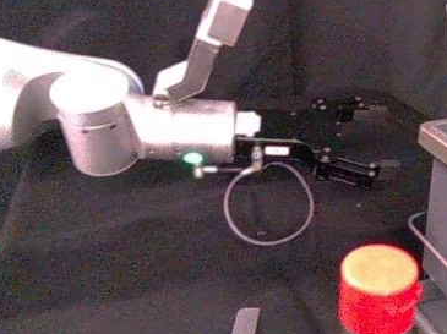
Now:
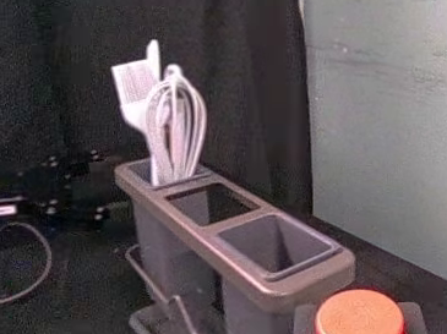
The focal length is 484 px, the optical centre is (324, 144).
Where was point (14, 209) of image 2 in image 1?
[287, 151]
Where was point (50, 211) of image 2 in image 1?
[325, 159]
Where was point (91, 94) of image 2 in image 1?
[322, 32]
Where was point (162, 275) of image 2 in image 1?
out of view
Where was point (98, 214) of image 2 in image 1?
[371, 171]
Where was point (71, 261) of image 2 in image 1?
[317, 206]
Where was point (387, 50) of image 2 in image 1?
out of view
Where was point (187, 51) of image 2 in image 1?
out of view
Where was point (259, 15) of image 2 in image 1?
out of view
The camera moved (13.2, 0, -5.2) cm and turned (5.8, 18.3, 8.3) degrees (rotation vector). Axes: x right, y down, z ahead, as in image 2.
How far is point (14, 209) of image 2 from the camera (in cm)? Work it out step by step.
Same point in image 1: (287, 151)
Lens distortion: too large to triangulate
Depth by eye ≈ 45.4 cm
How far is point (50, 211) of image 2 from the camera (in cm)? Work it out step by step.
Same point in image 1: (325, 159)
Lens distortion: small
With the camera's turn undone = (325, 159) rotated by (-5.8, -18.3, -8.3) degrees = (171, 222)
Disparity in x = 171 - 50 = 121 px
Pixels from centre = 171 - 324 = -153 px
Depth = (focal length × move right - pixels from centre × move ahead) / disparity = (484 × 13.2 - (-153) × (-5.2)) / 121 = (6388.8 - 795.6) / 121 = 5593.2 / 121 = 46.2 cm
